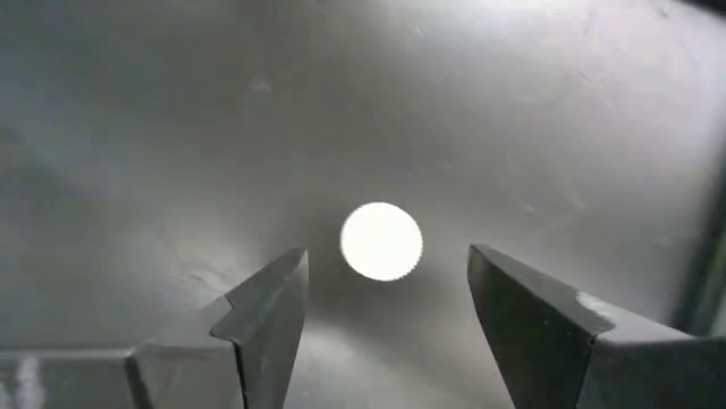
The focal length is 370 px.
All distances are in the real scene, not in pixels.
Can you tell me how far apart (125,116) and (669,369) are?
26.8 cm

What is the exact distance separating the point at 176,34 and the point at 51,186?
0.393 ft

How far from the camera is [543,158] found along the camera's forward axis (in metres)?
0.223

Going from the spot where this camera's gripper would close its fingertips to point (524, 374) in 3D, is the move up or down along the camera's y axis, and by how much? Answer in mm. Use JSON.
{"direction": "down", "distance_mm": 19}

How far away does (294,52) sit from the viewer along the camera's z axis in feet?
0.766

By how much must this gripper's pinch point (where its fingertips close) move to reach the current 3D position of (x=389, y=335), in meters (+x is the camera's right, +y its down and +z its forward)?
(0.005, 0.056, 0.098)

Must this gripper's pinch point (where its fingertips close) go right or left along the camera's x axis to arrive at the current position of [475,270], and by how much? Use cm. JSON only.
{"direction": "right", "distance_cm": 2.2}

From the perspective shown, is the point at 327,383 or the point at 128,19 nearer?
the point at 327,383

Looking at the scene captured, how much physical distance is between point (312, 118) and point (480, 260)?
0.514ft

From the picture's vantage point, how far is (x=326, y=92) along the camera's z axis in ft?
0.753

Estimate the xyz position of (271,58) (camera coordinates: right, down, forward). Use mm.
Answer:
(-56, -90, 233)

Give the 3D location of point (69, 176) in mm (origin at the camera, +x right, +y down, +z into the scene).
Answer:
(-176, -15, 221)

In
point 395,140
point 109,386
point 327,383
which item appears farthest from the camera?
point 395,140

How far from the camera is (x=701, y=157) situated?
0.221 m

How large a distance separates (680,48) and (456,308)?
0.217 meters

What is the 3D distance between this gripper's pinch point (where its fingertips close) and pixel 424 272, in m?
0.108

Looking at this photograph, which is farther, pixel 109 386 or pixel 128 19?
pixel 128 19

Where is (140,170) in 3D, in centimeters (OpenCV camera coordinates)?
(-13.3, -1.8, 22.2)

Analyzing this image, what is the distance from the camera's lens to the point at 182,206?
21.9 cm

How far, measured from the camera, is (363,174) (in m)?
0.222

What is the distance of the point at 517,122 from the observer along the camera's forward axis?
0.226 metres

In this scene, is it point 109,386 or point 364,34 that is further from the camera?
point 364,34

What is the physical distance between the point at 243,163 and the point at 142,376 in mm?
197

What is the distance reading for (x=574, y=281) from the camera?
8.31 inches

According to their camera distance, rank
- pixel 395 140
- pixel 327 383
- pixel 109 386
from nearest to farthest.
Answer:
pixel 109 386
pixel 327 383
pixel 395 140

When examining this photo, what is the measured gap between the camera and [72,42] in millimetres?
233

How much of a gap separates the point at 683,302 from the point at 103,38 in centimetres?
38.4
